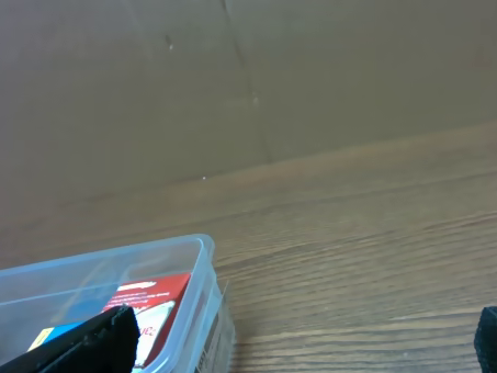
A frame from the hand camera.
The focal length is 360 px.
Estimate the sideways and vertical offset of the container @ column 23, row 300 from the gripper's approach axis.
Left 25.8 centimetres, down 15.2 centimetres.
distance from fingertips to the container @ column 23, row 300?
~35.1 centimetres.
